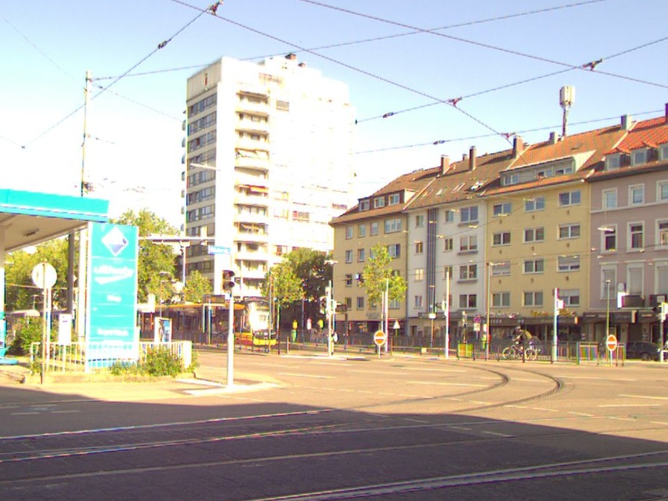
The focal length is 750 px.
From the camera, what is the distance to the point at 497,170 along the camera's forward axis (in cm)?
7576

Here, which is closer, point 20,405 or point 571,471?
point 571,471

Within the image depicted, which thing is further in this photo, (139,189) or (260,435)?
(139,189)

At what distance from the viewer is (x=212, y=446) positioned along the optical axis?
8.12m

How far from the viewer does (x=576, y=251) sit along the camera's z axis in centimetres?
6848

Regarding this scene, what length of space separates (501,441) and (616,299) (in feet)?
195

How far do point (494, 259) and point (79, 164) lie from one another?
5077 centimetres

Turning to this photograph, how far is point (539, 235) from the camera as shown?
2813 inches

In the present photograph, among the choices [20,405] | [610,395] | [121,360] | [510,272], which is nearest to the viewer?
[20,405]

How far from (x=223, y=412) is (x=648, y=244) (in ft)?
193

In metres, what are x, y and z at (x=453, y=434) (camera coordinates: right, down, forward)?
(1.49, 2.25, 9.73)

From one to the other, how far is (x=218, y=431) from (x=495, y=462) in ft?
11.0

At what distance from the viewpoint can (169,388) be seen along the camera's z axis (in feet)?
53.4

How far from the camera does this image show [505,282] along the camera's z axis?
7385cm

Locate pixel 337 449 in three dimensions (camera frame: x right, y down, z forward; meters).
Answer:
(0.03, 2.11, 8.25)

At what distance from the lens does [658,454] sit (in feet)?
29.2

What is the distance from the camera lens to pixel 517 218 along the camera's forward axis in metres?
73.4

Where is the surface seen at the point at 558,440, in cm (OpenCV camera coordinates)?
(269, 225, 955)

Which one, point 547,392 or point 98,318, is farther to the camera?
point 98,318

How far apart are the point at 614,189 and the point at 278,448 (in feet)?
207

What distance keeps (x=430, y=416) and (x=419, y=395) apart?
3441 mm

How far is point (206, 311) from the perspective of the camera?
50.0m

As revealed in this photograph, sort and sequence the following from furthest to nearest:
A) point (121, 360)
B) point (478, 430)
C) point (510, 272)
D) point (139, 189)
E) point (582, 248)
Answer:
point (510, 272) > point (582, 248) > point (139, 189) > point (121, 360) > point (478, 430)
